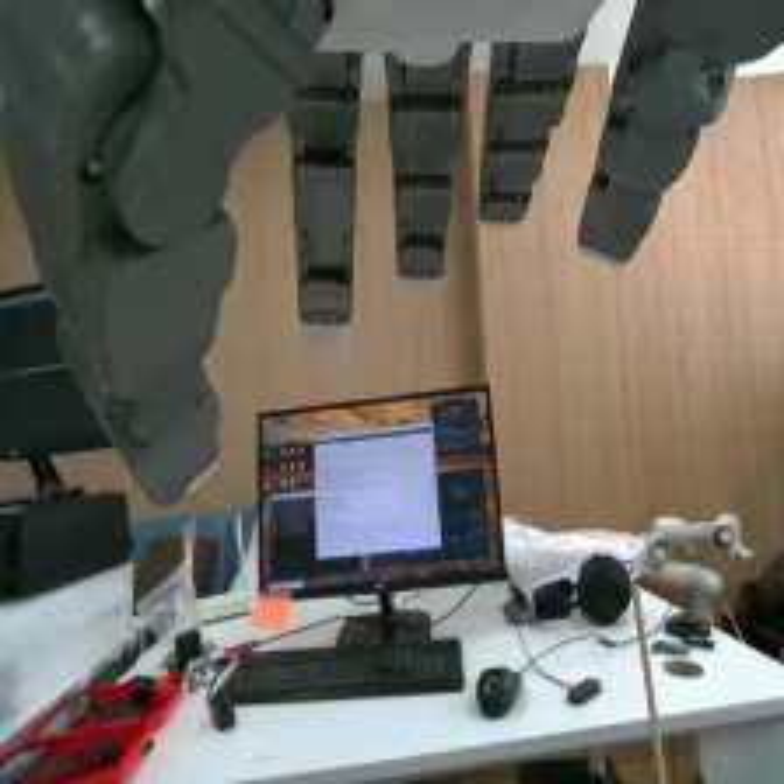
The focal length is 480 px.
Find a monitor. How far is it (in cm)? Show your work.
Location: (376, 498)
Endpoints: (260, 510), (494, 488)
Apparent size = √((494 − 260)² + (510 − 488)²) = 235 px
Physical size ≈ 51.4 cm
Distance = focal length × physical size / apparent size = 480 × 51.4 / 235 = 105.0 cm
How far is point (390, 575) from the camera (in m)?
1.017
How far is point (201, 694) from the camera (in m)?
0.866
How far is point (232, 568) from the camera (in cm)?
231.9
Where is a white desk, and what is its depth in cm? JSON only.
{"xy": [575, 708], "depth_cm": 71.1}
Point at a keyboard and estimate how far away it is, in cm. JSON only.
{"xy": [344, 673], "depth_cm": 85.3}
